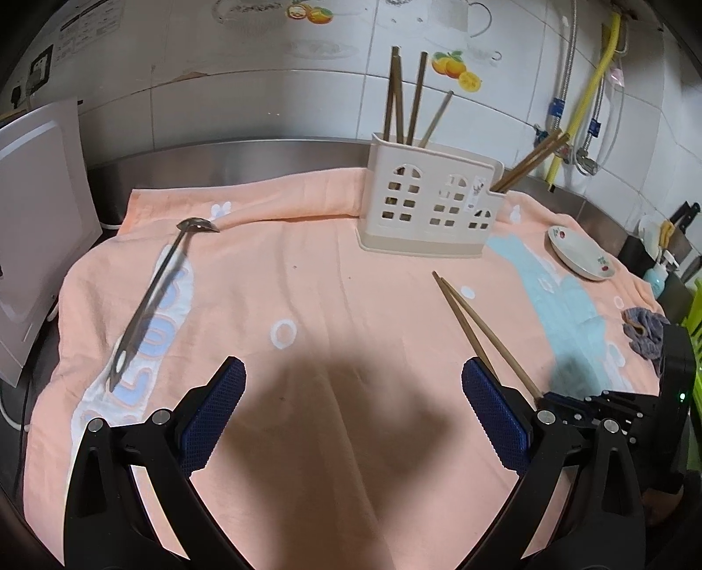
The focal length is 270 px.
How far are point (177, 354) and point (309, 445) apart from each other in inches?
5.32

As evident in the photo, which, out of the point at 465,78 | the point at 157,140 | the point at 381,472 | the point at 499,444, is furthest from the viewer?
the point at 465,78

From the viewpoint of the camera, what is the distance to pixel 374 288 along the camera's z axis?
0.961 feet

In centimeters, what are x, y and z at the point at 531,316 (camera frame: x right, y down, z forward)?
(23.2, 4.3, 29.5)

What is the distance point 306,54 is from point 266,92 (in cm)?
8.1

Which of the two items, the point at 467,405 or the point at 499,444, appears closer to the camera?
the point at 499,444

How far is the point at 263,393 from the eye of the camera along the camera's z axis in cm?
18.3

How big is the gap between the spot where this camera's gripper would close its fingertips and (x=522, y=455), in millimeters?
92

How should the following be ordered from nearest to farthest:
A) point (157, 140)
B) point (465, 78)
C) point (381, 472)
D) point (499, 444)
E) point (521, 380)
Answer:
point (499, 444) < point (381, 472) < point (521, 380) < point (157, 140) < point (465, 78)

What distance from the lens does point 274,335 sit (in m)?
0.226

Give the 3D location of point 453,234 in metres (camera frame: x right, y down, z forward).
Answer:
(0.136, -0.067, 0.344)

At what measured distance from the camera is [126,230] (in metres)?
0.298

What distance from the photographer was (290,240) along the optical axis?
33.8cm

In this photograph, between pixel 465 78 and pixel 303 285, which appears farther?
pixel 465 78

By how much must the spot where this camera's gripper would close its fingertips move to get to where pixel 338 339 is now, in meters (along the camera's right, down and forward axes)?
(-0.012, 0.014, 0.103)

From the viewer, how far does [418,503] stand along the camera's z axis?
0.436ft

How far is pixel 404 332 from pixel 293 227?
0.211 meters

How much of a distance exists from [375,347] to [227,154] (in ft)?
1.076

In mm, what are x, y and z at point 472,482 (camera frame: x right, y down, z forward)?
(87, 146, 143)

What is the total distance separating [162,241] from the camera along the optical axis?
0.266 meters

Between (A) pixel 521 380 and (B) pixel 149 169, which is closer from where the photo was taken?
(A) pixel 521 380

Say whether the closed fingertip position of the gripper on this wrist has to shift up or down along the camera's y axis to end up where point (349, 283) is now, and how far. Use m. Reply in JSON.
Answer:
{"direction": "up", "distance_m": 0.035}

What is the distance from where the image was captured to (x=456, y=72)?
1.029 ft

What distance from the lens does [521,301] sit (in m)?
0.316

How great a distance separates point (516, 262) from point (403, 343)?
284mm

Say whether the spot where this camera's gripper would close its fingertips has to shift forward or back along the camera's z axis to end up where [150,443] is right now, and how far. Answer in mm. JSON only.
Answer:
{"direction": "back", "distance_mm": 82}

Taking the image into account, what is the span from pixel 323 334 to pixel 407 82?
14.97 inches
